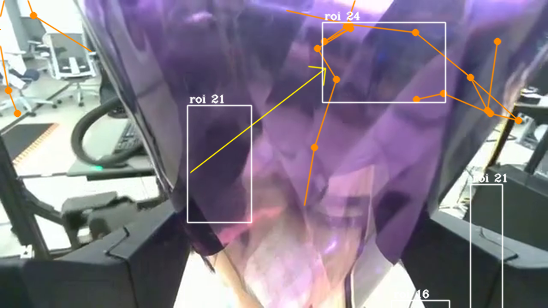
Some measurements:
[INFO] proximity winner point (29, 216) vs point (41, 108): Point (29, 216)
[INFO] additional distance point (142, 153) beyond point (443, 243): 113.4 cm
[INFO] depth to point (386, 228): 7.7 cm
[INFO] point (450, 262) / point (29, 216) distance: 84.1 cm
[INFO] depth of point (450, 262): 7.6 cm
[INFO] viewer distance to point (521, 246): 6.7 cm
